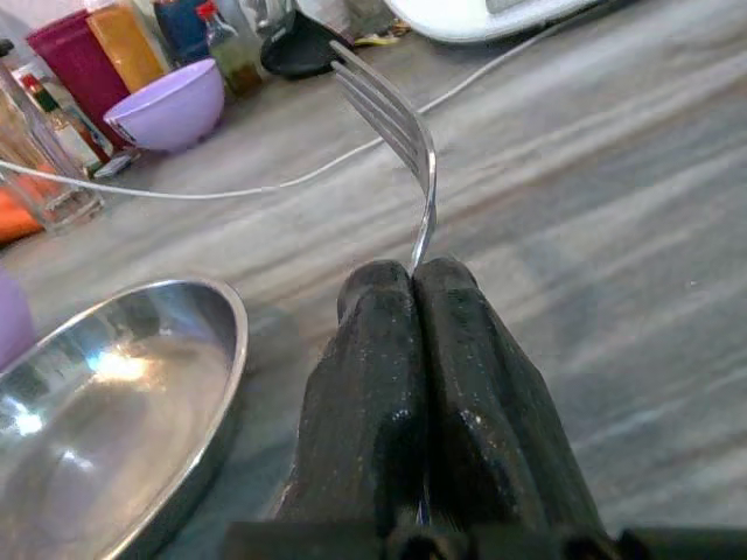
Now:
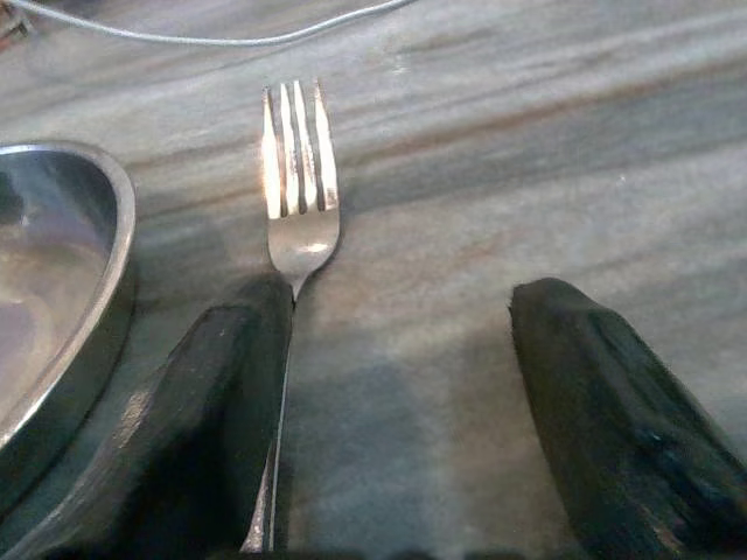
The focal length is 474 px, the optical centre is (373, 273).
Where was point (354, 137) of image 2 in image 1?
[370, 238]
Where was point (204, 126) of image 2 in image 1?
[261, 250]
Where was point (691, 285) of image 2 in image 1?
[597, 287]
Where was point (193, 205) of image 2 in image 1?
[267, 304]
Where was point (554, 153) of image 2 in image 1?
[506, 224]
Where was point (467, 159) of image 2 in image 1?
[449, 238]
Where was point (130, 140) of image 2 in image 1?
[207, 270]
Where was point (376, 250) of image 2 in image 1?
hidden
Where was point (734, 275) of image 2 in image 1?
[622, 277]
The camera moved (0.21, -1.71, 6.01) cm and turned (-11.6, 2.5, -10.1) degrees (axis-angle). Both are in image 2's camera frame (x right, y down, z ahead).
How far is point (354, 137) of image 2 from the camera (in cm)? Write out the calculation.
In image 1: (370, 238)
Lens distortion: small
Corrected for the turn = (370, 238) rotated by (11.6, -2.5, 10.1) degrees = (364, 137)
Disparity in x = 364 - 354 = 10 px
Pixels from centre = 364 - 373 = -9 px
Depth = (focal length * move right - pixels from centre * move ahead) / disparity = (474 * 0.21 - (-9) * 6.01) / 10 = (99.54 - (-54.09)) / 10 = 153.63 / 10 = 15.4 cm
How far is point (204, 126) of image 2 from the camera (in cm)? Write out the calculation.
In image 1: (261, 250)
Lens distortion: small
Corrected for the turn = (261, 250) rotated by (11.6, -2.5, 10.1) degrees = (249, 129)
Disparity in x = 249 - 204 = 45 px
Pixels from centre = 249 - 373 = -124 px
Depth = (focal length * move right - pixels from centre * move ahead) / disparity = (474 * 0.21 - (-124) * 6.01) / 45 = (99.54 - (-745.24)) / 45 = 844.78 / 45 = 18.8 cm
